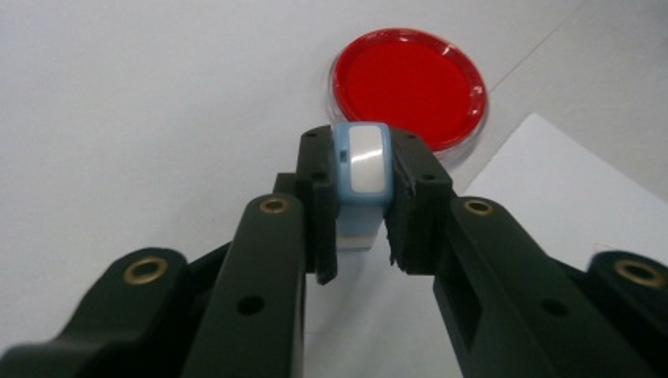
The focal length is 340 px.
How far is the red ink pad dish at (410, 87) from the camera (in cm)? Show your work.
Real size: about 7.6 cm
Edges: (336, 59), (486, 116)
Size in the image = sqrt((486 - 336)^2 + (116 - 59)^2) = 160 px
Depth = focal length * real size / size in the image = 340 * 7.6 / 160 = 16.1 cm
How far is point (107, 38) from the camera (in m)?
0.18
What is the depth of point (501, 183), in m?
0.16
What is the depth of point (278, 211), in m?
0.08
